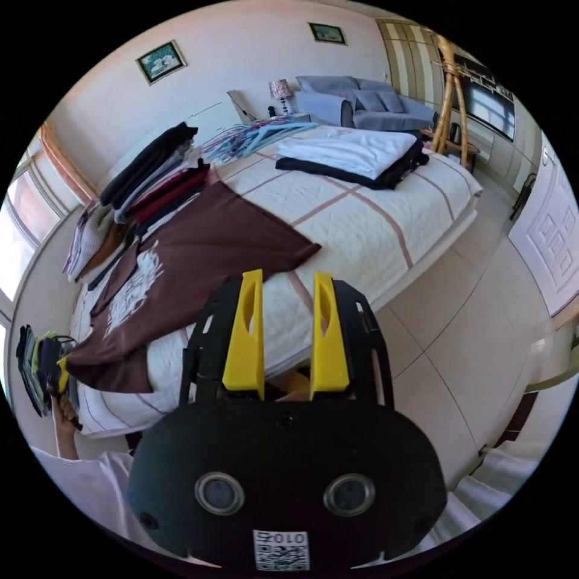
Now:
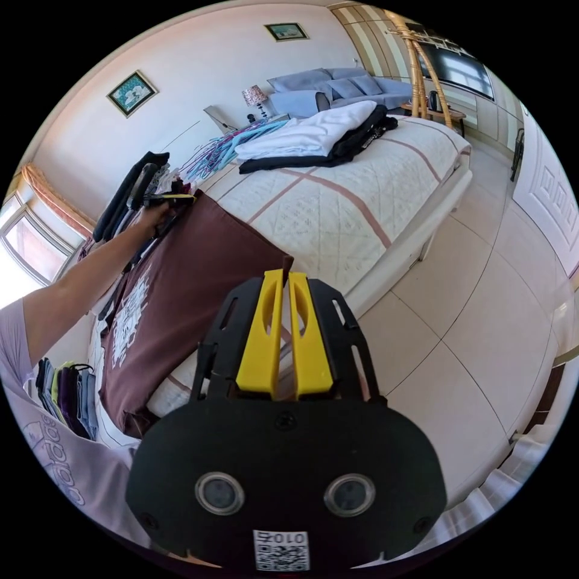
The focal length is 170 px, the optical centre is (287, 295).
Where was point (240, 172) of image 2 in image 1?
[277, 166]
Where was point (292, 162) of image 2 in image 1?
[336, 174]
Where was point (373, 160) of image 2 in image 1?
[408, 193]
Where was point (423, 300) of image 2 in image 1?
[412, 314]
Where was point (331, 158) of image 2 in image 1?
[377, 183]
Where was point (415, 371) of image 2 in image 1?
[398, 376]
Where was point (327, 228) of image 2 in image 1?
[372, 245]
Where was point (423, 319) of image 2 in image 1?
[409, 331]
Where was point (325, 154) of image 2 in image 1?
[373, 177]
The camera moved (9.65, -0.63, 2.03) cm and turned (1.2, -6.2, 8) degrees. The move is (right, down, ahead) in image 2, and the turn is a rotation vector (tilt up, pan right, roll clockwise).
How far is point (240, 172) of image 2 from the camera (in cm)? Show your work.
In image 1: (277, 166)
Lens distortion: too large to triangulate
Estimated depth ≈ 39.3 cm
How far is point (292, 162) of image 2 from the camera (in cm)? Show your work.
In image 1: (336, 174)
Lens distortion: too large to triangulate
Estimated depth ≈ 27.9 cm
